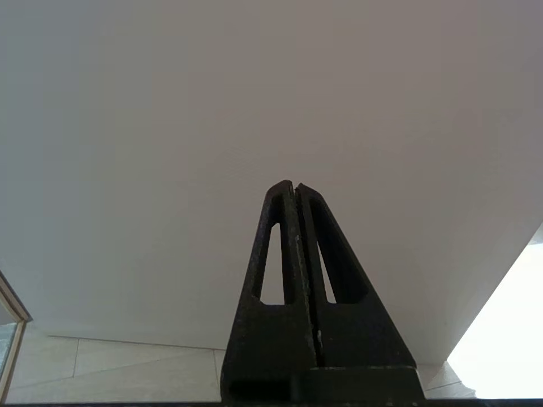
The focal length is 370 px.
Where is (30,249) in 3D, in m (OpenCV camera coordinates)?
(-0.431, 0.083, 0.640)

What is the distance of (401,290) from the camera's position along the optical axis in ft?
2.19

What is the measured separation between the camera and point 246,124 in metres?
0.47

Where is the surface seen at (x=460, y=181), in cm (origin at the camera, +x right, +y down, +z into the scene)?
(26.3, -3.0, 51.2)

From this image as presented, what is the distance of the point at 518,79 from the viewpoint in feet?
1.38

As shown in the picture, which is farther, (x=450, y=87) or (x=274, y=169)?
(x=274, y=169)

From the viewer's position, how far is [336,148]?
487 mm

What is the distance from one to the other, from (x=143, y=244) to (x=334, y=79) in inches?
16.07

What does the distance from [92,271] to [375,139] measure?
1.807 feet

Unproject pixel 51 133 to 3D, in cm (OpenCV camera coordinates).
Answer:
(-29.8, -9.5, 48.8)

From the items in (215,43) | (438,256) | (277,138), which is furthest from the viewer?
(438,256)

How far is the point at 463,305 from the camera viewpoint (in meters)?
0.69

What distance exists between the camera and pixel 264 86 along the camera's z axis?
43.7 centimetres

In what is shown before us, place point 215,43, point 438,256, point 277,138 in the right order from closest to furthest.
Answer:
point 215,43 < point 277,138 < point 438,256

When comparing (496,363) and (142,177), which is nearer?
(142,177)

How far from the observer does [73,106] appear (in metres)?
0.46

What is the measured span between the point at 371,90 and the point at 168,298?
53.1 centimetres

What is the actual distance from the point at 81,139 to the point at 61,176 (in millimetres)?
82

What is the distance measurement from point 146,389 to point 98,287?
0.25 metres

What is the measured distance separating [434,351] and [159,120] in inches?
29.05

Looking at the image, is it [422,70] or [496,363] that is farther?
[496,363]

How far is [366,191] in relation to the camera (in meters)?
0.53

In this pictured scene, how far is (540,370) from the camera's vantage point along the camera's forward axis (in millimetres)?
866
